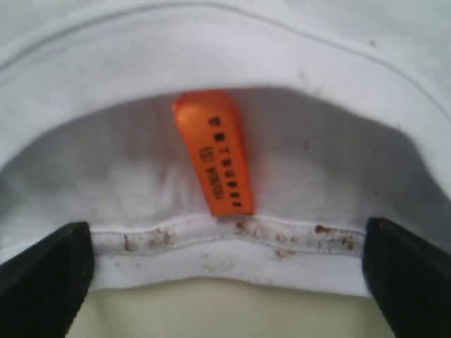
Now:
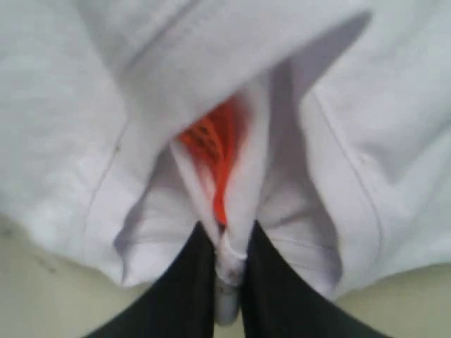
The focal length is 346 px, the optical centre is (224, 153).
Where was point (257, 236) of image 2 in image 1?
on the gripper
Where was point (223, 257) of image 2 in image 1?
moved
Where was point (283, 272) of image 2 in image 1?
on the gripper
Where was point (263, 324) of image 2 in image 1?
on the gripper
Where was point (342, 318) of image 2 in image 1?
on the gripper
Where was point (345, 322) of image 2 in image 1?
on the gripper
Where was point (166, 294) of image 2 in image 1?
on the gripper
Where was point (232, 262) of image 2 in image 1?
moved
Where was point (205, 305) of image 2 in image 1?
on the gripper
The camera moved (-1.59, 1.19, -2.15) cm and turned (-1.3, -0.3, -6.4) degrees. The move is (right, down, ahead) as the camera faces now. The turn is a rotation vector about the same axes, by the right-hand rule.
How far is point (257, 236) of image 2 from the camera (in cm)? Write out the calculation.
In image 1: it moves with the camera, so can't triangulate
Depth ≈ 10.1 cm
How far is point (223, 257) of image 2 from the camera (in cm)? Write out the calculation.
In image 1: it moved, so can't triangulate
Depth ≈ 9.3 cm
